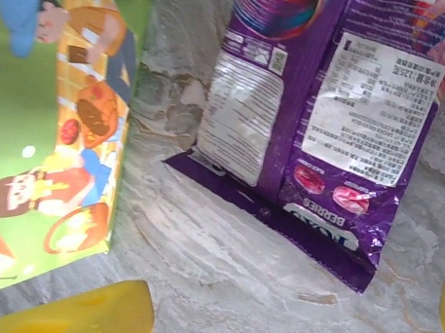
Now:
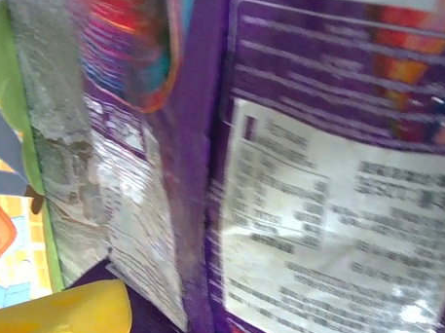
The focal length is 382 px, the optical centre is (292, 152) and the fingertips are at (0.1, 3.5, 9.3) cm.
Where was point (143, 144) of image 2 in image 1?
[268, 60]
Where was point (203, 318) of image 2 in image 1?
[280, 163]
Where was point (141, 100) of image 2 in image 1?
[280, 33]
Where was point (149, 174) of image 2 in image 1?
[265, 77]
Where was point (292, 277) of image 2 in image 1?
[350, 120]
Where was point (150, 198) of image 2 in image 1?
[258, 93]
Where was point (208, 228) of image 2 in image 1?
[309, 96]
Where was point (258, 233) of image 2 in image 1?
[338, 96]
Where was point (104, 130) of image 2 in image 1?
[238, 53]
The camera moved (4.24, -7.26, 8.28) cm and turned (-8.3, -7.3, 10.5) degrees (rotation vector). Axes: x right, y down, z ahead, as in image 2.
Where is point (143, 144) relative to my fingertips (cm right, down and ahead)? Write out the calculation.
Same point in image 1: (268, 60)
Lens distortion: small
With the camera's turn undone = (268, 60) rotated by (8.3, 7.3, -10.5) degrees = (294, 1)
Shift in x = 294 − 143 = 151 px
Pixels from centre = 294 − 292 = 2 px
Depth = (focal length × move right − pixels from centre × move ahead) ÷ shift = (382 × 4.24 − 2 × 8.28) ÷ 151 = (1619.68 − 16.56) ÷ 151 = 1603.12 ÷ 151 = 10.6 cm
Right of the camera = (x − centre x) × depth ÷ focal length = (143 − 292) × 10.6 ÷ 382 = -4.1 cm
Down from the camera = (y − centre y) × depth ÷ focal length = (144 − 152) × 10.6 ÷ 382 = -0.2 cm
Offset = (right, down, depth) − fingertips = (-4.1, -0.2, 10.6) − (0.1, 3.5, 9.3) = (-4.2, -3.7, 1.3) cm
Would closing now pinch that exact spot? no
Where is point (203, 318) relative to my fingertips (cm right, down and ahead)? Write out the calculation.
Same point in image 1: (280, 163)
Lens distortion: small
With the camera's turn undone = (280, 163) rotated by (8.3, 7.3, -10.5) degrees = (326, 105)
Shift in y = 105 − 318 = -213 px
Pixels from centre = 105 − 152 = -47 px
Depth = (focal length × move down − pixels from centre × move ahead) ÷ shift = (382 × (-7.26) − (-47) × 8.28) ÷ (-213) = (-2773.32 − (-389.16)) ÷ (-213) = -2384.16 ÷ (-213) = 11.2 cm
Right of the camera = (x − centre x) × depth ÷ focal length = (203 − 292) × 11.2 ÷ 382 = -2.6 cm
Down from the camera = (y − centre y) × depth ÷ focal length = (318 − 152) × 11.2 ÷ 382 = 4.9 cm
Offset = (right, down, depth) − fingertips = (-2.6, 4.9, 11.2) − (0.1, 3.5, 9.3) = (-2.7, 1.4, 1.9) cm
Would closing now pinch that exact spot? no
